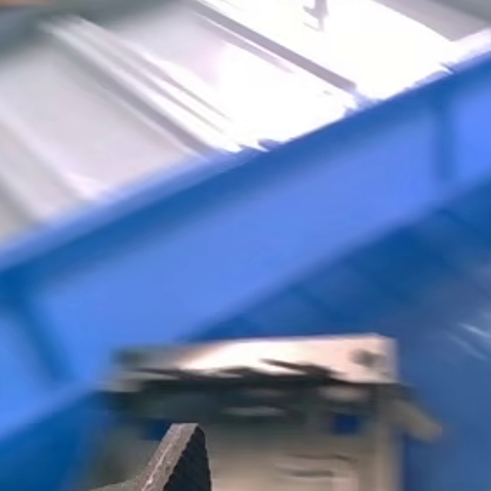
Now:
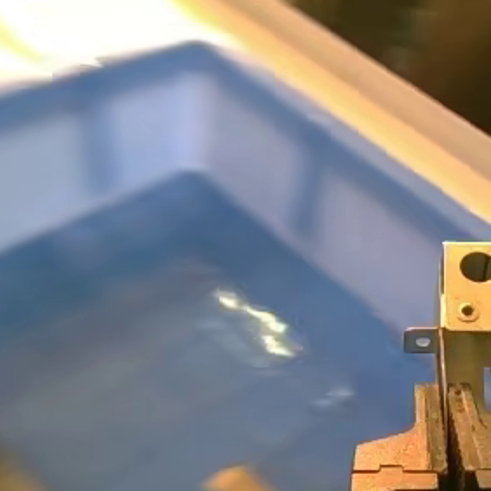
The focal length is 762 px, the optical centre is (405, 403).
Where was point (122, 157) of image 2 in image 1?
[464, 154]
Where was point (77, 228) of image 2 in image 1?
[429, 218]
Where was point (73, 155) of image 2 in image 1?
[427, 155]
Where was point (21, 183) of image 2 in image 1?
[391, 179]
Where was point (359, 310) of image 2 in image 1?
out of view
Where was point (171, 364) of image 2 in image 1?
out of view
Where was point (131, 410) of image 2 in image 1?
out of view
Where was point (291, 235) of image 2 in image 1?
out of view
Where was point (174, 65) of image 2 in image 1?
out of view
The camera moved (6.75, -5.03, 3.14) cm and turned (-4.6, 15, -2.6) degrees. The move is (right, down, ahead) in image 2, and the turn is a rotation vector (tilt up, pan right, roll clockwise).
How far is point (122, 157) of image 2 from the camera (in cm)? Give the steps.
Match in image 1: (464, 154)
Lens distortion: small
Corrected for the turn = (464, 154) rotated by (4.6, -15, 2.6) degrees = (275, 79)
Disparity in x = 275 - 122 = 153 px
Pixels from centre = 275 - 405 = -130 px
Depth = (focal length * move right - pixels from centre * move ahead) / disparity = (762 * 6.75 - (-130) * 3.14) / 153 = (5143.5 - (-408.2)) / 153 = 5551.7 / 153 = 36.3 cm
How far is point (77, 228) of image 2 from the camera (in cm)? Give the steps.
Match in image 1: (429, 218)
Lens distortion: small
Corrected for the turn = (429, 218) rotated by (4.6, -15, 2.6) degrees = (235, 143)
Disparity in x = 235 - 77 = 158 px
Pixels from centre = 235 - 405 = -170 px
Depth = (focal length * move right - pixels from centre * move ahead) / disparity = (762 * 6.75 - (-170) * 3.14) / 158 = (5143.5 - (-533.8)) / 158 = 5677.3 / 158 = 35.9 cm
